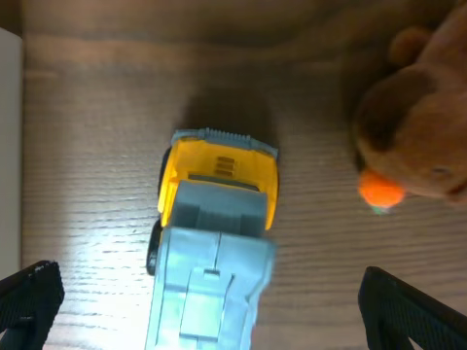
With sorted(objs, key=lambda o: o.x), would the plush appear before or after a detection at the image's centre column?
after
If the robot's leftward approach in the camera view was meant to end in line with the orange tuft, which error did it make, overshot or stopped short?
overshot
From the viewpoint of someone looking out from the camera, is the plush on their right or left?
right
